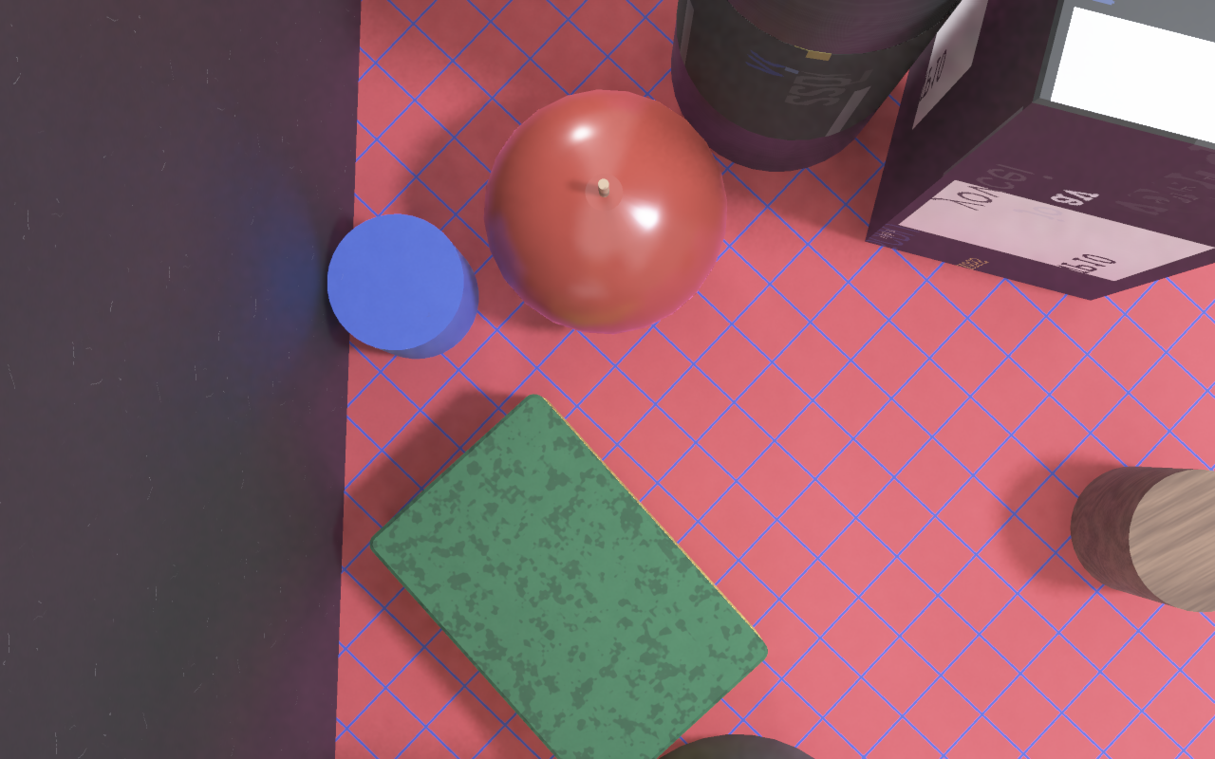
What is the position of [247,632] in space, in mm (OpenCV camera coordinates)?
(-75, 53, 282)

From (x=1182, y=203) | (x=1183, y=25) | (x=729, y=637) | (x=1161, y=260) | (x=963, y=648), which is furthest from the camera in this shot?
(x=963, y=648)

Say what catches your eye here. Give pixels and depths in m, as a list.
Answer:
- sponge [568,592]: 0.343 m

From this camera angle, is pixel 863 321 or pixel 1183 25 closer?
pixel 1183 25

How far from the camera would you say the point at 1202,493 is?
1.086ft

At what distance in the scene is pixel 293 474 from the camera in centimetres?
31.8

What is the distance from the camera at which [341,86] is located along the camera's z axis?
360mm

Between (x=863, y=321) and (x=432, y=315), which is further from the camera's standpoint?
(x=863, y=321)

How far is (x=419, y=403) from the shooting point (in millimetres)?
378

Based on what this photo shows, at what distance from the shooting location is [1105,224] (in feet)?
0.948

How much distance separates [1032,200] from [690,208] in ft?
0.267

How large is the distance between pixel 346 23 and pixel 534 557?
0.500 feet

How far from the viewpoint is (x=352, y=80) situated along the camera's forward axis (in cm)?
37.4

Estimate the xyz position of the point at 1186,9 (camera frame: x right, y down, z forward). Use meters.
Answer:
(0.096, -0.061, 0.223)

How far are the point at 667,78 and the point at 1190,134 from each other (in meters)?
0.183

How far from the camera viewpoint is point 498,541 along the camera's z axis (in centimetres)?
34.3

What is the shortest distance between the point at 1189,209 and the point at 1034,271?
9.7 cm

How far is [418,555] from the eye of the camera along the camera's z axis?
34.3 centimetres
